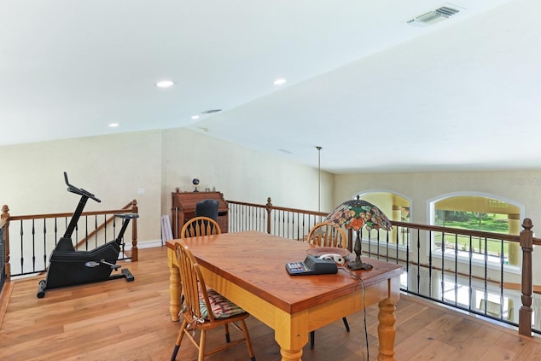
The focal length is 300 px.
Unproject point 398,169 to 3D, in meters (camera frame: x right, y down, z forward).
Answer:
(3.13, -0.27, 7.44)

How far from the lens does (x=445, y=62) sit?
2.84 meters

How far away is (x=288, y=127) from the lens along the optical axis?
5421 mm

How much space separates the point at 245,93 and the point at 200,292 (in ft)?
7.15

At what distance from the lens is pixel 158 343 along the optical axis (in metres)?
2.43

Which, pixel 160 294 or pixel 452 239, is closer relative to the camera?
pixel 160 294

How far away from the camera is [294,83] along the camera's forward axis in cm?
342

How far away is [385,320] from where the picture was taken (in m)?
1.96

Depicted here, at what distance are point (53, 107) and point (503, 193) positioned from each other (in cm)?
761

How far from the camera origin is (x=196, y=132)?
6953mm

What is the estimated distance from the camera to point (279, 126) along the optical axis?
18.0 ft

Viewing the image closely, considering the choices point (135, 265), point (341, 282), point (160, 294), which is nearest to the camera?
point (341, 282)

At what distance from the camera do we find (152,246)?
593 cm

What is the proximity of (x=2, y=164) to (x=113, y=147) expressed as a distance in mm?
1586

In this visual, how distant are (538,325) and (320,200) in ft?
18.0

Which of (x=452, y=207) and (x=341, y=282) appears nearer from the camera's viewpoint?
(x=341, y=282)

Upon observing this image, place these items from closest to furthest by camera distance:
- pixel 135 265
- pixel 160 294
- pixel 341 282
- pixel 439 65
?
1. pixel 341 282
2. pixel 439 65
3. pixel 160 294
4. pixel 135 265

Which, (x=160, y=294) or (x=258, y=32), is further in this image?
(x=160, y=294)

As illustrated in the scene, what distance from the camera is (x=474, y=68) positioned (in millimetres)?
2862

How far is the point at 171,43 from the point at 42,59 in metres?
0.65

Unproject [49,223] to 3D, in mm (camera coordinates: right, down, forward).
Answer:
(-3734, 723, 5132)

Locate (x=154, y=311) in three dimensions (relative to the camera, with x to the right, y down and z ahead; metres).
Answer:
(-1.15, 1.31, 3.01)

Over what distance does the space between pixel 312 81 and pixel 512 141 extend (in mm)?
3182
